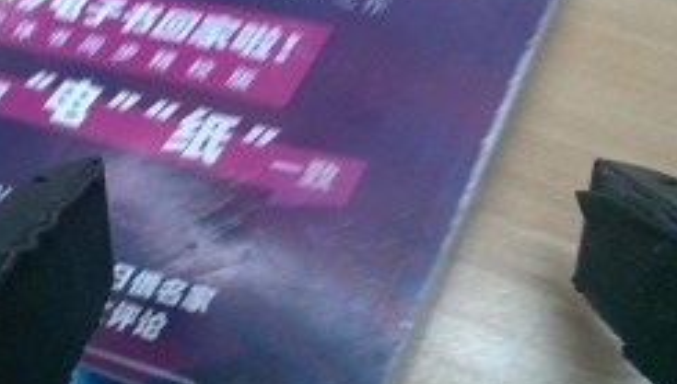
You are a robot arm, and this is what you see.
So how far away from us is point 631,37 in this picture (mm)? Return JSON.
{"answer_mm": 135}
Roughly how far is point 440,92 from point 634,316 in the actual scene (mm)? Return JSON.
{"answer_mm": 55}
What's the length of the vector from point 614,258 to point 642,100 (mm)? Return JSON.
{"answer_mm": 56}
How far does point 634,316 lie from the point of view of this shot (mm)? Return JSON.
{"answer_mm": 82}
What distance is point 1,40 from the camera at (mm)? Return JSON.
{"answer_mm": 135}
